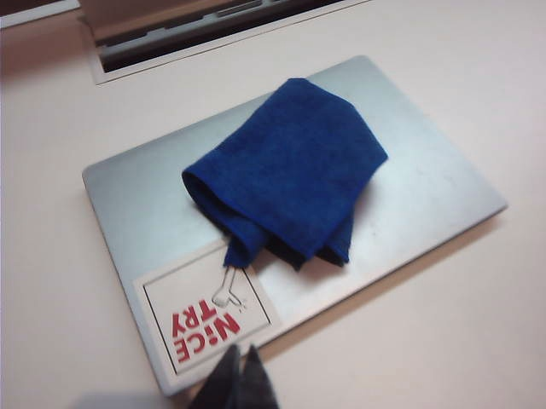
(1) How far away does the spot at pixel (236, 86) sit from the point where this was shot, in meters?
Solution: approximately 0.445m
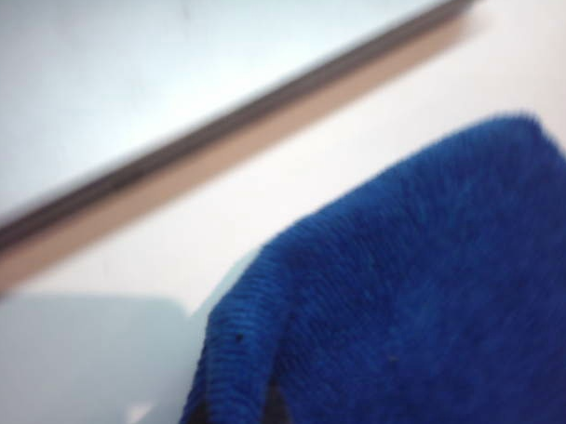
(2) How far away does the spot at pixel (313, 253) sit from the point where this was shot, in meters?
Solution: approximately 0.109m
